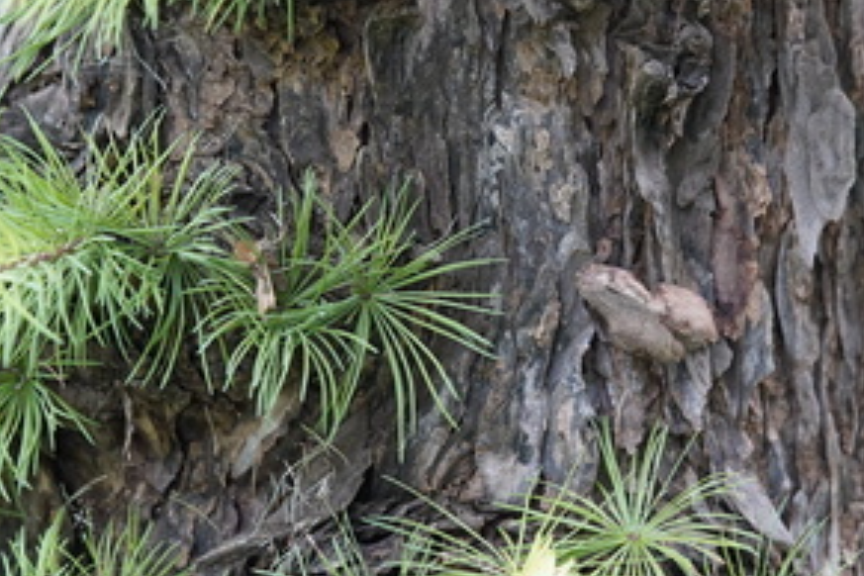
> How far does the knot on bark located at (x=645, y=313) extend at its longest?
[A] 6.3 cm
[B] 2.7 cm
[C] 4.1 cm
C
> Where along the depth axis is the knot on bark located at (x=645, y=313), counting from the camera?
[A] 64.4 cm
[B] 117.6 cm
A
